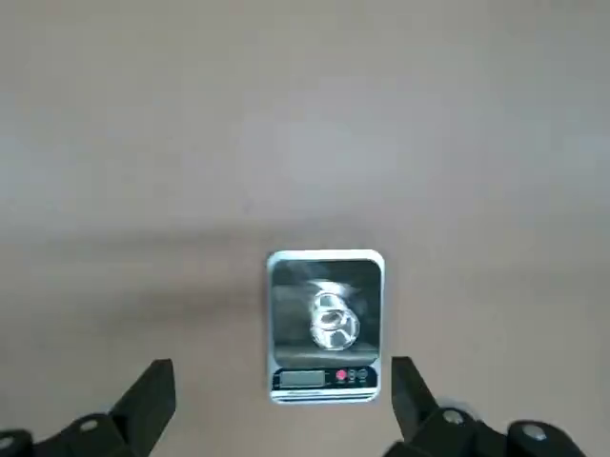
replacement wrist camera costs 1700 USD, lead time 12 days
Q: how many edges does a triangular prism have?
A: 9 edges
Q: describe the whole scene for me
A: A pale, mostly bare surface fills the view, with a small silver and black digital scale below the center. A shiny, clear-looking object rests on the scale's platform. Two black gripper fingers come in from the bottom corners.
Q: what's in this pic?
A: A small digital scale with a shiny, clear-looking object on its platform, sitting on a plain pale surface.
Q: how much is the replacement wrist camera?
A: It costs 1700 USD.
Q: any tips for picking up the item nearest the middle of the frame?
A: Grip it lightly from the sides and lift straight up, since it looks smooth and could slip.
